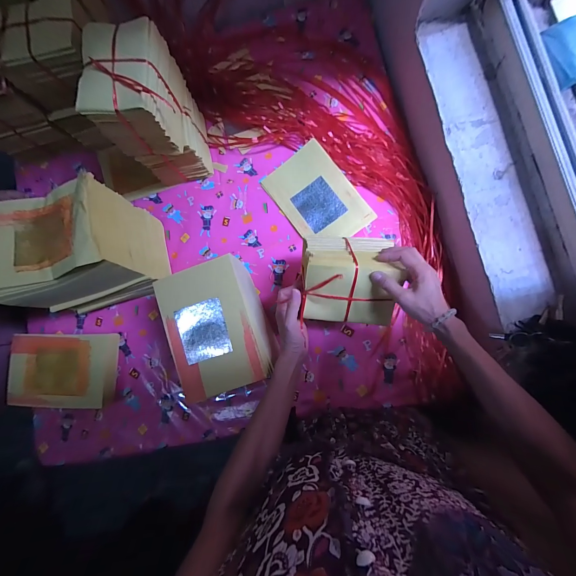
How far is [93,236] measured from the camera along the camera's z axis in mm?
466

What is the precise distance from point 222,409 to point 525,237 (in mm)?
657

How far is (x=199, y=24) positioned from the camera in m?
0.706

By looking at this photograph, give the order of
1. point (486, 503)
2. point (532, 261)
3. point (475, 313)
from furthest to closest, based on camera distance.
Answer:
point (475, 313), point (532, 261), point (486, 503)

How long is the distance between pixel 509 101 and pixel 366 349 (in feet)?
1.672

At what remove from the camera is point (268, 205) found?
68.9cm

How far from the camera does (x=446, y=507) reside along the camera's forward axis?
22.5 centimetres

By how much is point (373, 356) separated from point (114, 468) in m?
1.928

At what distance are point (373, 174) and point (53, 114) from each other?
27.67 inches

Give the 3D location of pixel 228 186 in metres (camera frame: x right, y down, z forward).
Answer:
(-0.143, -0.244, 0.705)

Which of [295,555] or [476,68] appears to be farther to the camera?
[476,68]

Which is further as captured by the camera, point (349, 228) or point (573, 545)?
point (349, 228)

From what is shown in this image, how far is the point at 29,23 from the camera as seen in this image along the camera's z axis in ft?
1.646

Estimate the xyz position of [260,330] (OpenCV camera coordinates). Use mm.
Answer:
(-49, 77, 532)

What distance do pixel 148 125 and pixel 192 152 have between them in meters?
0.110

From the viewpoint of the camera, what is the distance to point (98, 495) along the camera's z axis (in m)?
1.696

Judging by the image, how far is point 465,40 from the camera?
21.10 inches

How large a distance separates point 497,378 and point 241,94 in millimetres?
763

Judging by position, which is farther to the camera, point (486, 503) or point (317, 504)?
point (486, 503)

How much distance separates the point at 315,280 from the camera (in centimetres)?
47.3

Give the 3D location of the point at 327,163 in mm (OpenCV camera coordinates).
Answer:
(90, -285, 668)

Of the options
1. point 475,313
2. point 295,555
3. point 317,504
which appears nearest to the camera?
point 295,555

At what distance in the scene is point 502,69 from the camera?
49.5 cm
